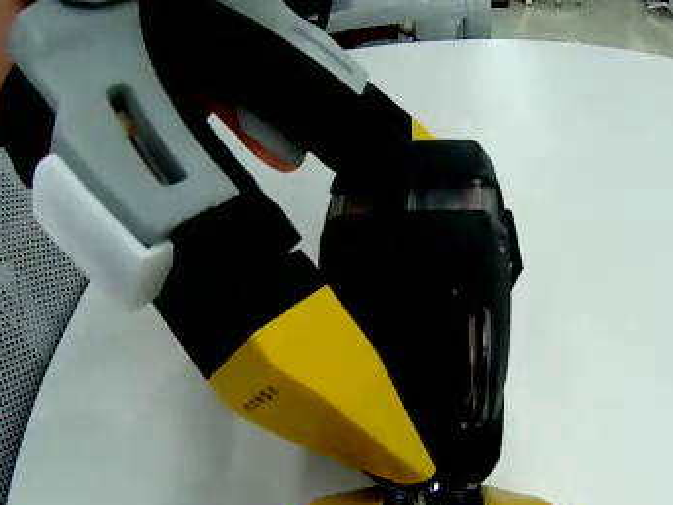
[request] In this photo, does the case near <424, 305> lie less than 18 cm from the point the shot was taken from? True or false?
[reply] true
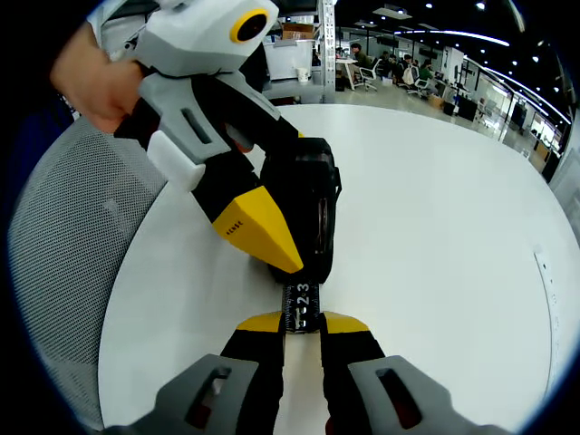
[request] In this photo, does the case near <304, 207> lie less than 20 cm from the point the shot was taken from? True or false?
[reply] true
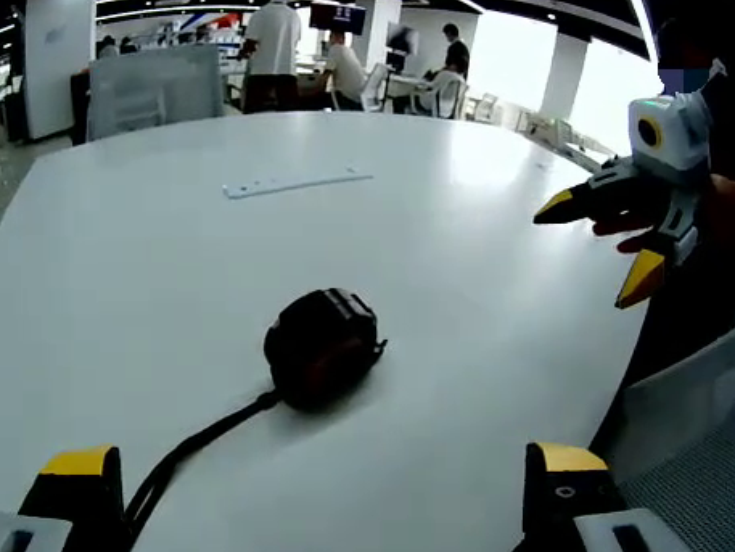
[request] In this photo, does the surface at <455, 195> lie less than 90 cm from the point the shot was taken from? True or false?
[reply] true
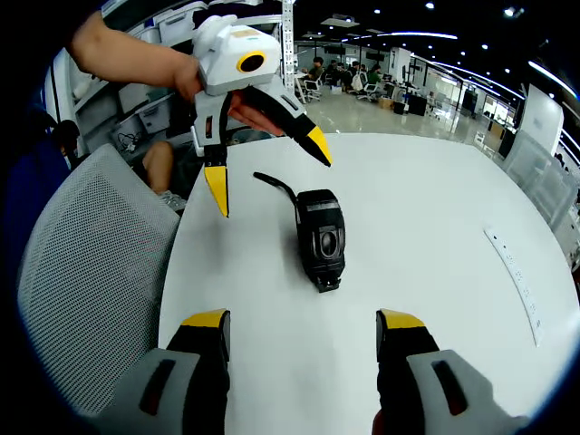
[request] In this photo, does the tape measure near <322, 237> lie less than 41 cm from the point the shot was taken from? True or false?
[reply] true
